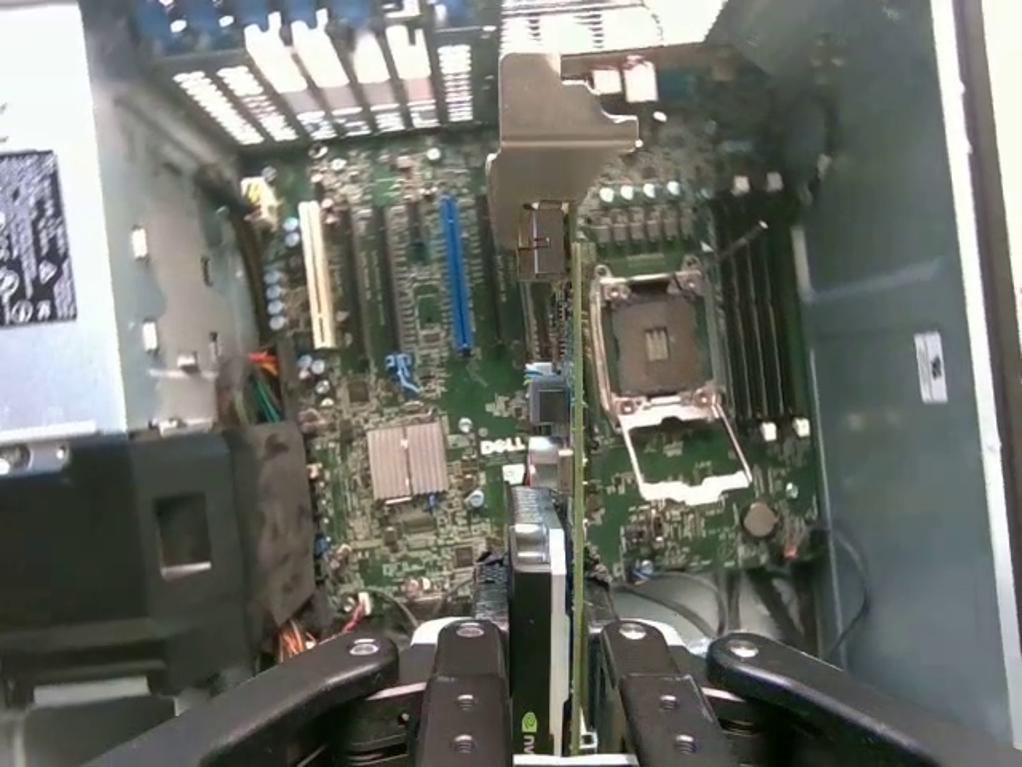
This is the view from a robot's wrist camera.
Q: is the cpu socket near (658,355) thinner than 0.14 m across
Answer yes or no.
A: yes
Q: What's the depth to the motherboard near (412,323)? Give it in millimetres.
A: about 378 mm
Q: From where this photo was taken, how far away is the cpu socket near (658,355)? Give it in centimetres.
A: about 38.0 cm
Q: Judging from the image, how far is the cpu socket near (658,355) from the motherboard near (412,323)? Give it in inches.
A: about 5.9 in
